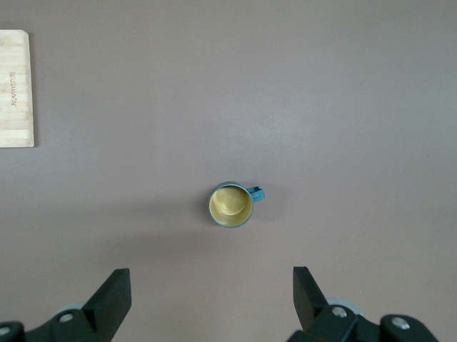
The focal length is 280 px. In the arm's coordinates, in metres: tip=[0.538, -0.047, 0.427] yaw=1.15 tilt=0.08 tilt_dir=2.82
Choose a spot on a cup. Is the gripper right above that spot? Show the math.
Cup: at (230, 206)
Spot straight below the gripper: (225, 193)
Error right in the image ≈ 0.012 m
Error up in the image ≈ -0.029 m
Image right, in the arm's axes = (cos(yaw), sin(yaw)) = (cos(1.15), sin(1.15)) = (0.408, 0.913)
Image up, in the arm's axes = (-sin(yaw), cos(yaw)) = (-0.913, 0.408)
Move = error right × image right + error up × image up = 0.012 × (0.408, 0.913) + (-0.029) × (-0.913, 0.408) = (0.031, -0.001) m
Target = tip + move = (0.538, -0.047) + (0.031, -0.001) = (0.569, -0.048) m
Length of the move = √(0.031² + (-0.001)²) = 0.031 m
Lined up (within 0.02 m)? 0.031 ≥ 0.02, so no
